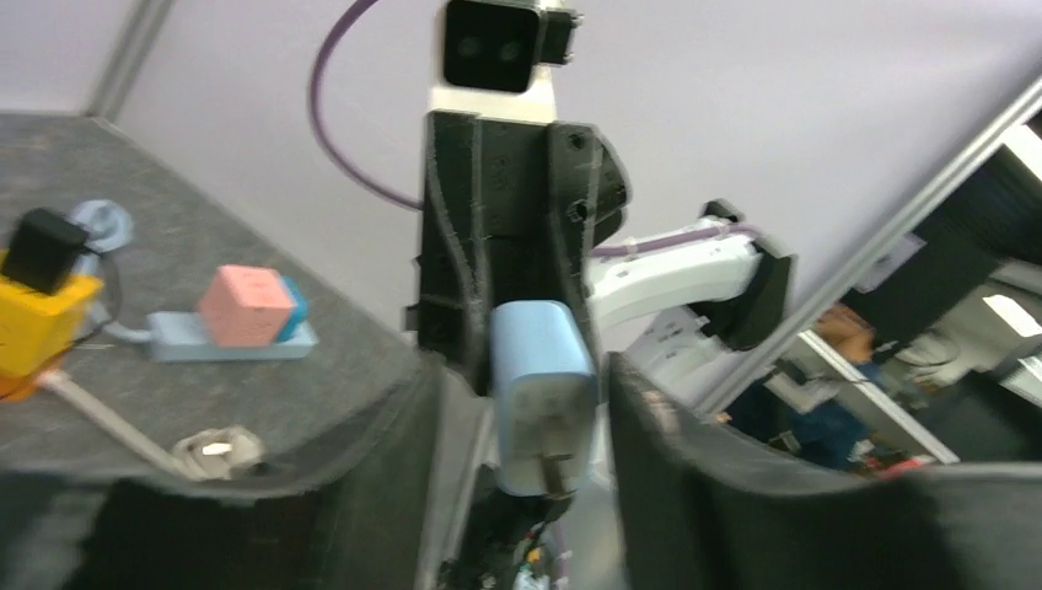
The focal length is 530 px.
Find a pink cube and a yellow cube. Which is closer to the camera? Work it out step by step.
Pink cube: pixel (247, 301), depth: about 50.9 cm
Yellow cube: pixel (41, 318), depth: about 35.2 cm
Depths: 35.2 < 50.9
Closer to the camera: yellow cube
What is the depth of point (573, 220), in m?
0.212
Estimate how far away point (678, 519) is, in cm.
7.3
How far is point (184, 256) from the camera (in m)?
0.641
